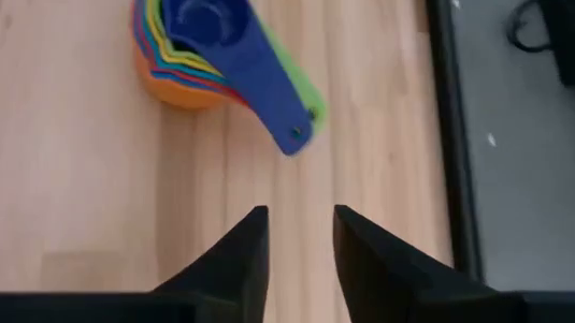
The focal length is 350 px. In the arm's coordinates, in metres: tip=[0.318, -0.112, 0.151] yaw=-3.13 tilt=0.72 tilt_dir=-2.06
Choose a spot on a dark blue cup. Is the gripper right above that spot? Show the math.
Dark blue cup: at (199, 12)
Where the gripper would land: (201, 236)
Error right in the picture ≈ -0.022 m
Error up in the picture ≈ 0.133 m
Picture right, in the arm's axes = (cos(yaw), sin(yaw)) = (cos(-3.13), sin(-3.13)) = (-1.000, -0.012)
Picture up, in the arm's axes = (-sin(yaw), cos(yaw)) = (0.012, -1.000)
Move = error right * picture right + error up * picture up = -0.022 * (-1.000, -0.012) + 0.133 * (0.012, -1.000) = (0.024, -0.133) m
Target = tip + move = (0.318, -0.112) + (0.024, -0.133) = (0.342, -0.245) m
Distance to move = sqrt(0.024^2 + (-0.133)^2) = 0.135 m
Lined up (within 0.02 m)? 0.135 >= 0.02, so no
